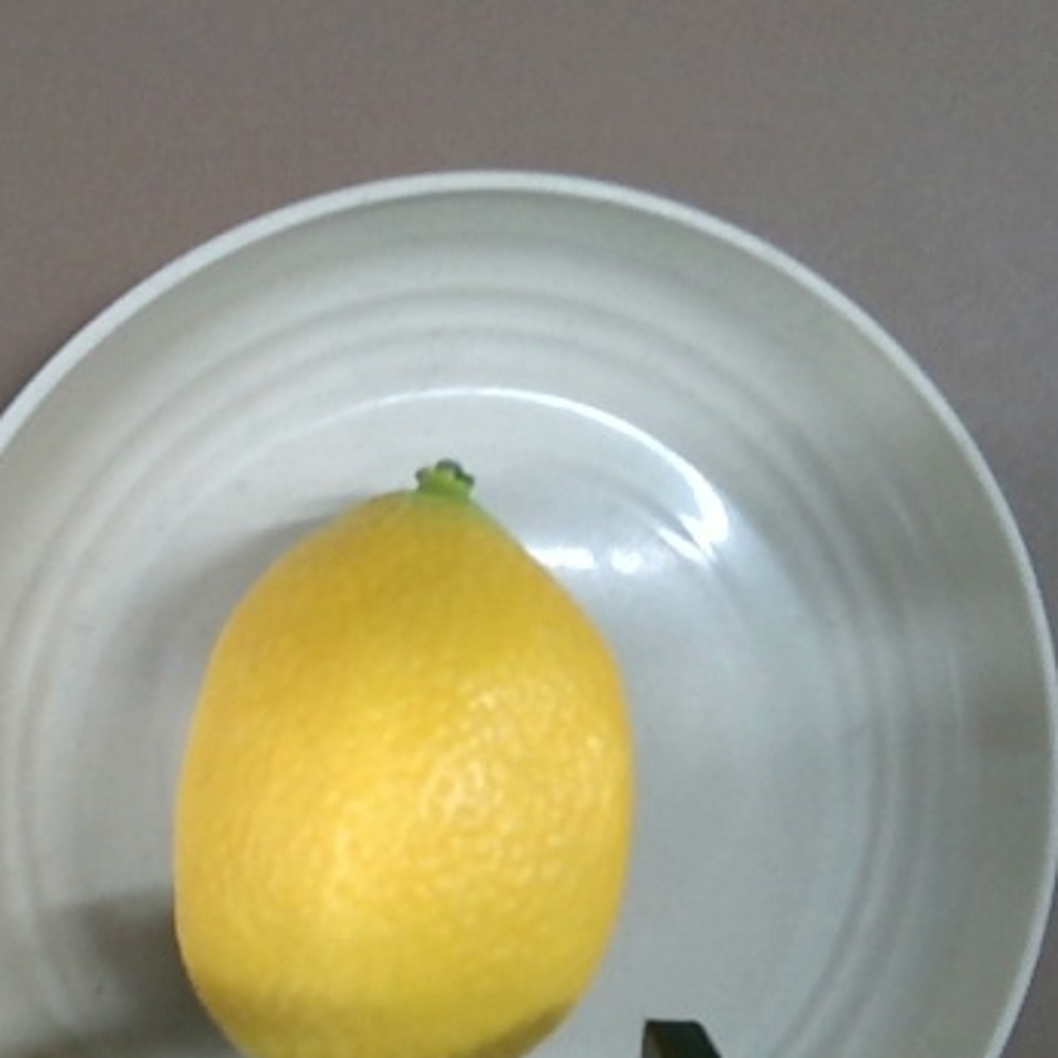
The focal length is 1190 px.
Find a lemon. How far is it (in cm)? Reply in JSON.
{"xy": [405, 793], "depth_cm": 14.1}
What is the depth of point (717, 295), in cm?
19.0
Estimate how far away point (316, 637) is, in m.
0.150
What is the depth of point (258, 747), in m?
0.147
